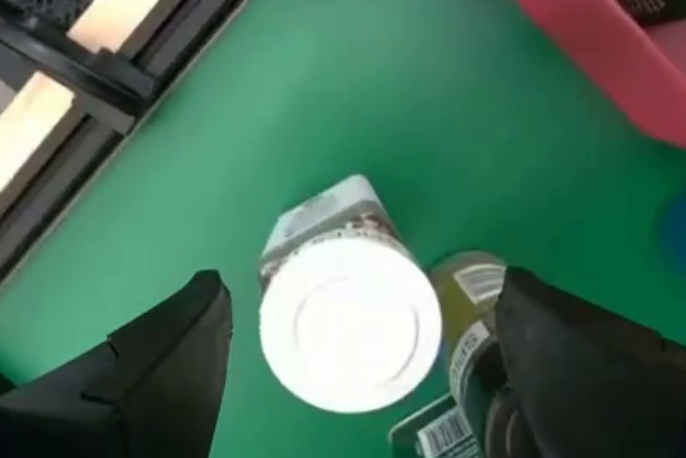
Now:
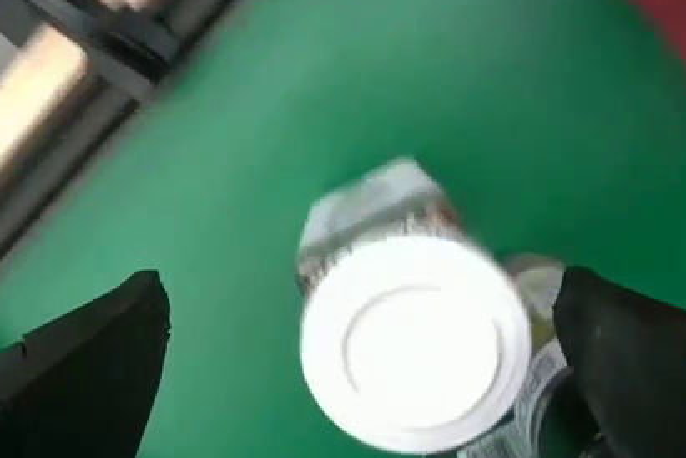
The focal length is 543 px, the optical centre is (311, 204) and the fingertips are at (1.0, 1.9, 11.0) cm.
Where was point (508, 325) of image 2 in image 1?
[423, 307]
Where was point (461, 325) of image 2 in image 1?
[386, 308]
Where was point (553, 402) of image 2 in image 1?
[474, 369]
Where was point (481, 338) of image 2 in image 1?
[402, 318]
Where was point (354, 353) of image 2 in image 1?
[302, 329]
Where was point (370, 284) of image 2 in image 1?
[313, 278]
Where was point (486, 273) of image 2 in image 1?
[405, 265]
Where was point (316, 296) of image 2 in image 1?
[269, 290]
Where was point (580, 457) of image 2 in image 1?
[492, 403]
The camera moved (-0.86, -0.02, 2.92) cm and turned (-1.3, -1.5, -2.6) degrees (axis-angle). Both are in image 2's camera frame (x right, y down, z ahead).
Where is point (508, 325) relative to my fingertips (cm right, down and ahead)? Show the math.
In image 1: (423, 307)
Lens distortion: small
With the camera's turn undone = (423, 307) rotated by (1.3, 1.5, 2.6) degrees = (433, 300)
Shift in x = 433 − 508 = -75 px
Pixels from centre = 433 − 311 = 122 px
Depth = (focal length × move right − pixels from centre × move ahead) ÷ shift = (543 × (-0.86) − 122 × 2.92) ÷ (-75) = (-466.98 − 356.24) ÷ (-75) = -823.22 ÷ (-75) = 11.0 cm
Right of the camera = (x − centre x) × depth ÷ focal length = (508 − 311) × 11.0 ÷ 543 = 4.0 cm
Down from the camera = (y − centre y) × depth ÷ focal length = (325 − 204) × 11.0 ÷ 543 = 2.5 cm
From the fingertips = (right, down, depth) − fingertips = (4.0, 2.5, 11.0) − (1.0, 1.9, 11.0) = (3.0, 0.6, 0.0) cm
Would the fingertips close on that exact spot? maybe
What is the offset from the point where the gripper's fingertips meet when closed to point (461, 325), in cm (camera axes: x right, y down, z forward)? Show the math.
In image 1: (386, 308)
Lens distortion: small
With the camera's turn undone = (386, 308) rotated by (1.3, 1.5, 2.6) degrees = (396, 299)
Shift in x = 396 − 461 = -65 px
Pixels from centre = 396 − 311 = 85 px
Depth = (focal length × move right − pixels from centre × move ahead) ÷ shift = (543 × (-0.86) − 85 × 2.92) ÷ (-65) = (-466.98 − 248.2) ÷ (-65) = -715.18 ÷ (-65) = 11.0 cm
Right of the camera = (x − centre x) × depth ÷ focal length = (461 − 311) × 11.0 ÷ 543 = 3.0 cm
Down from the camera = (y − centre y) × depth ÷ focal length = (325 − 204) × 11.0 ÷ 543 = 2.5 cm
From the fingertips = (right, down, depth) − fingertips = (3.0, 2.5, 11.0) − (1.0, 1.9, 11.0) = (2.0, 0.6, 0.0) cm
Would the fingertips close on that exact spot? maybe
